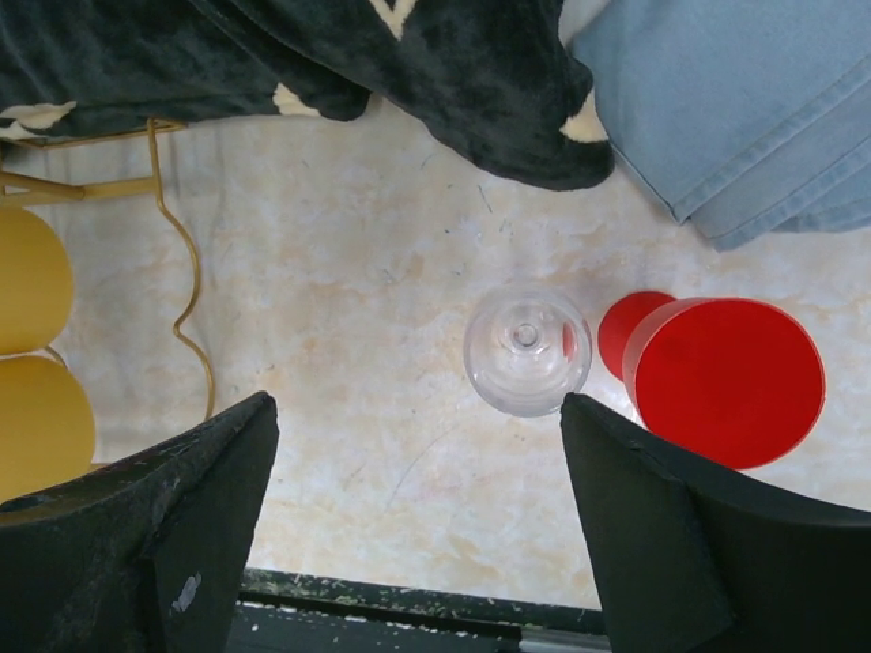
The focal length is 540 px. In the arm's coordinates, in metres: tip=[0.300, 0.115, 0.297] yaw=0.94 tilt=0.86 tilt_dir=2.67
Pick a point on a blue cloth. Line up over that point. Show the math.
Blue cloth: at (732, 102)
Where the gripper would land: (464, 367)
Error right in the image ~ 0.162 m
Error up in the image ~ 0.167 m
Image right, in the arm's axes = (cos(yaw), sin(yaw)) = (cos(0.94), sin(0.94)) = (0.590, 0.808)
Image up, in the arm's axes = (-sin(yaw), cos(yaw)) = (-0.808, 0.590)
Move = error right * image right + error up * image up = 0.162 * (0.590, 0.808) + 0.167 * (-0.808, 0.590) = (-0.039, 0.229) m
Goal = tip + move = (0.300, 0.115) + (-0.039, 0.229) = (0.261, 0.344) m
Length of the move = sqrt((-0.039)**2 + 0.229**2) = 0.232 m
Lined up before moving (within 0.02 m)? 0.232 >= 0.02, so no
